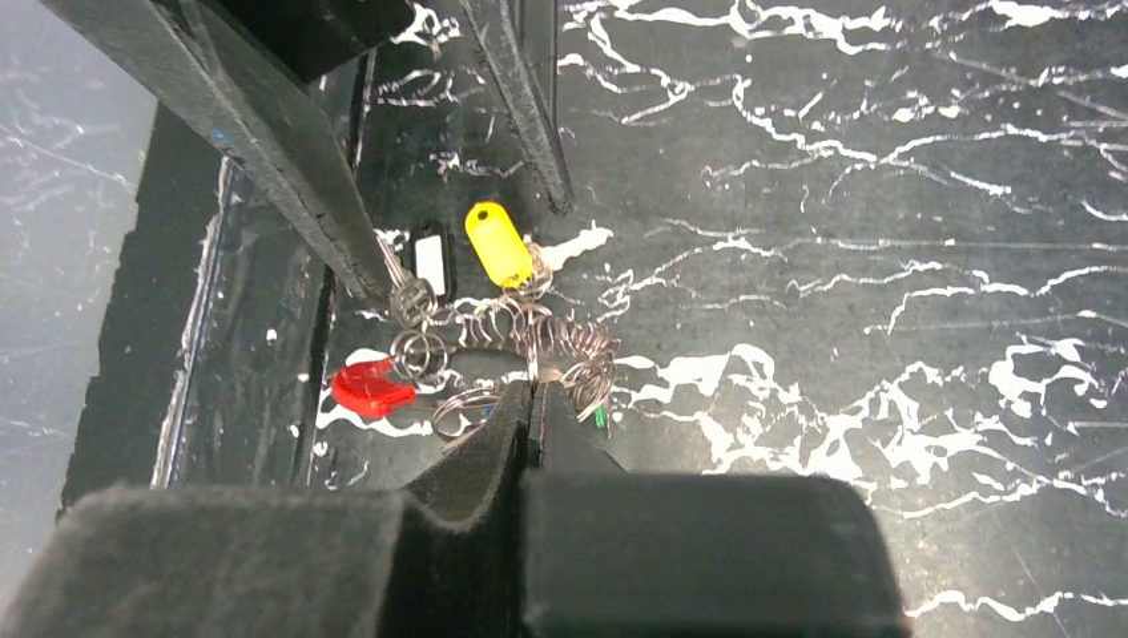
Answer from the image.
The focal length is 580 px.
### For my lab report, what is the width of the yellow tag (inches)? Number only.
0.8

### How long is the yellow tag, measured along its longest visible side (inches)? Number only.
1.7

